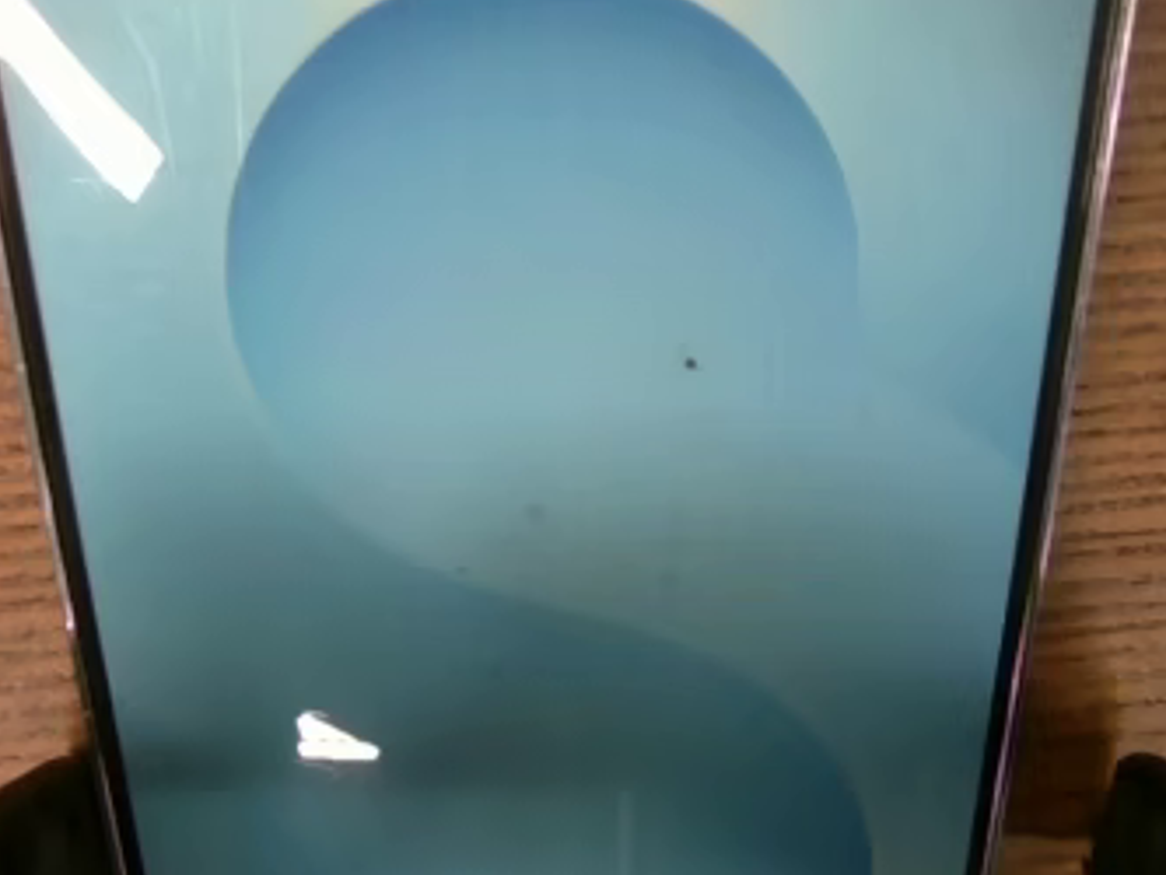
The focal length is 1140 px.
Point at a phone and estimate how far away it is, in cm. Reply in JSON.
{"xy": [547, 103], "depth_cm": 7.4}
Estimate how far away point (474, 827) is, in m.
0.09
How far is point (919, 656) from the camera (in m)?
0.09
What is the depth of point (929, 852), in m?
0.10
